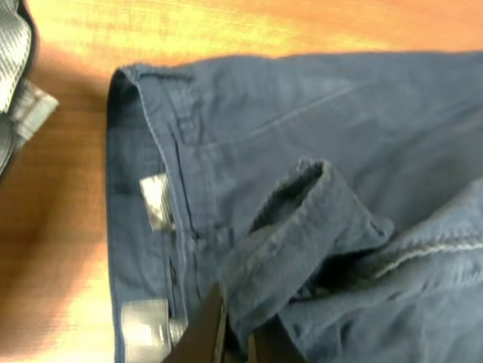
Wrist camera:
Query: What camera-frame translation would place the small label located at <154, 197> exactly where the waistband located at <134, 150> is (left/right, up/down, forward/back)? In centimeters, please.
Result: Left: 2cm / up: 3cm / forward: 0cm.
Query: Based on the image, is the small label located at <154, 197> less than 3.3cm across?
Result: Yep.
